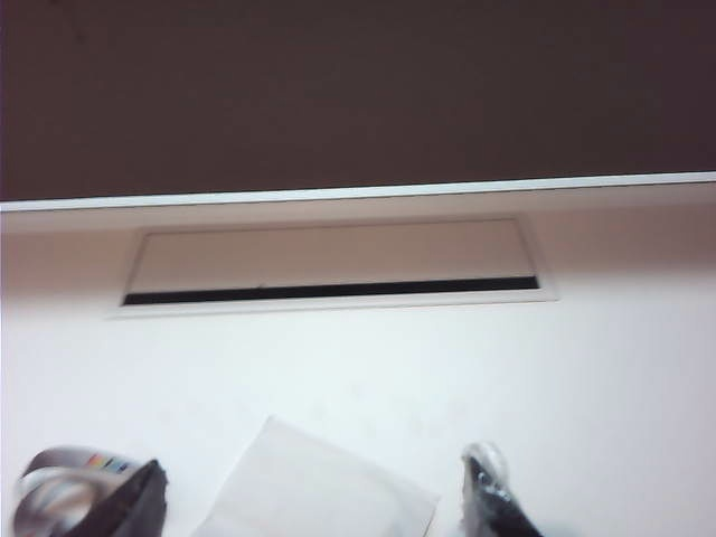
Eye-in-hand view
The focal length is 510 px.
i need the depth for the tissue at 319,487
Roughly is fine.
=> 343 mm
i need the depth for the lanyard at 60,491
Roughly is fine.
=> 329 mm
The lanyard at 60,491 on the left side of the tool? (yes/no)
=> yes
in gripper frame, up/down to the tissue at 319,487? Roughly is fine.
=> 223 mm down
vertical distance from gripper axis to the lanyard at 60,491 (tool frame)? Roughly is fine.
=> 214 mm down
